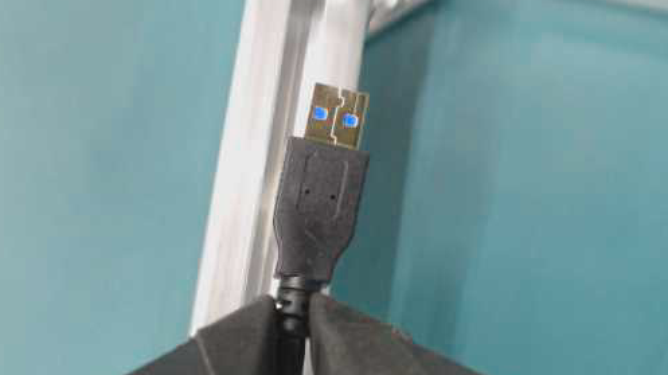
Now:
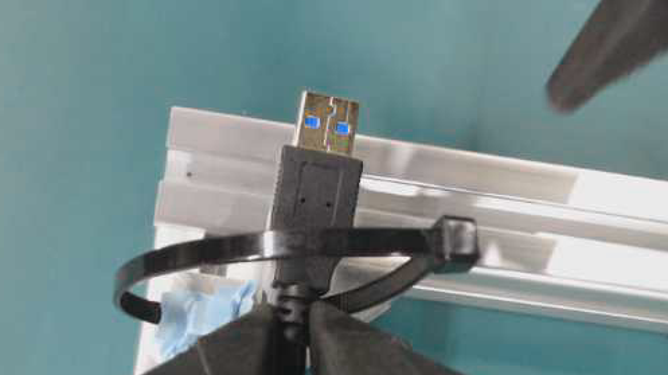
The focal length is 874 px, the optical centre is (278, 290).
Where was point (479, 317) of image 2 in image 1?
[536, 0]
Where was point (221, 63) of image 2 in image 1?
out of view
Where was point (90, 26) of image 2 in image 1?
out of view
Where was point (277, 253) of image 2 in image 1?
moved
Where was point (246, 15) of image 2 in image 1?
out of view
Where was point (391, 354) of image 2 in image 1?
on the gripper
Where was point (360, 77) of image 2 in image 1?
out of view
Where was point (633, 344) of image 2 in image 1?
out of view
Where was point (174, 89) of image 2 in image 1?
out of view
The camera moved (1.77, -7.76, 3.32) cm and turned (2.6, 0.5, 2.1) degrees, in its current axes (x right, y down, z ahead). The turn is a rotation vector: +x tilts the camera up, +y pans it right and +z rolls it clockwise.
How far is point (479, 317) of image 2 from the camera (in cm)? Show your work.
Same point in image 1: (536, 0)
Lens distortion: small
Without the rotation = (536, 0) rotated by (-2.6, -0.5, -2.1) degrees = (514, 35)
Disparity in y = 35 - 317 = -282 px
Pixels from centre = 35 - 290 = -255 px
Depth = (focal length * move down - pixels from centre * move ahead) / disparity = (874 * (-7.76) - (-255) * 3.32) / (-282) = (-6782.24 - (-846.6)) / (-282) = -5935.64 / (-282) = 21.0 cm
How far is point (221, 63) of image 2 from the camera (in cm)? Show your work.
Same point in image 1: out of view, so can't triangulate
Depth by eye ~ 22.2 cm
